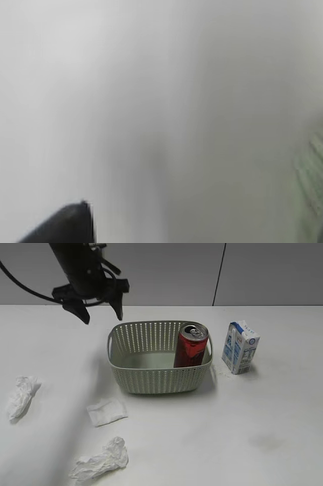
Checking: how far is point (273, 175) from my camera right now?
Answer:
Approximately 24.0 cm.
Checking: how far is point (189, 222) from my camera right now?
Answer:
Approximately 24.4 cm.
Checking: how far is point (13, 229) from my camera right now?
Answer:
Approximately 24.5 cm.
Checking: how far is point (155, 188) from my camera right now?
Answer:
Approximately 24.1 cm.
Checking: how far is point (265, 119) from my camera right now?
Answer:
Approximately 23.4 cm.
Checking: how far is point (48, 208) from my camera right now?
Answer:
Approximately 24.3 cm.
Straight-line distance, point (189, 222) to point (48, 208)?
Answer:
Approximately 5.7 cm.
